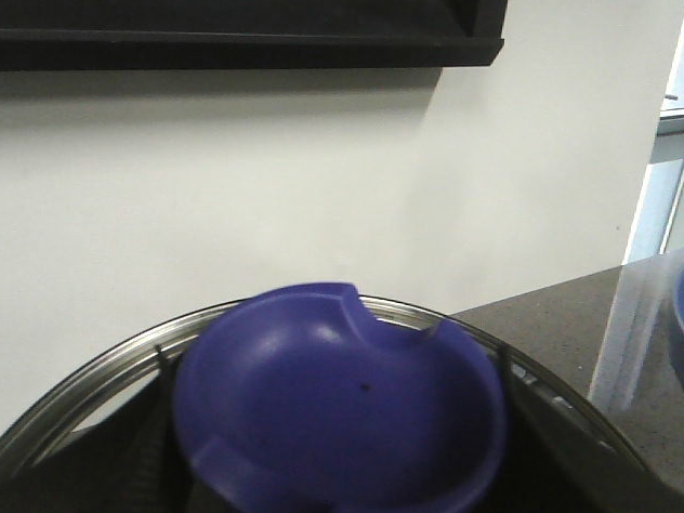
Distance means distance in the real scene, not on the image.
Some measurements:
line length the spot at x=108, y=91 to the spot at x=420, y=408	36.0 cm
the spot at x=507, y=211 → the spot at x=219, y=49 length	39.1 cm
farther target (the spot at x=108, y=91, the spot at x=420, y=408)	the spot at x=108, y=91
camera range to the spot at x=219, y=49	34.0 cm
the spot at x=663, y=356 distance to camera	57.8 cm
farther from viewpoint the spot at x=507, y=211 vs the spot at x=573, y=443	the spot at x=507, y=211
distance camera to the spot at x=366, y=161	49.9 cm
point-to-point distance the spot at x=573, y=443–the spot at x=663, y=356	59.0 cm
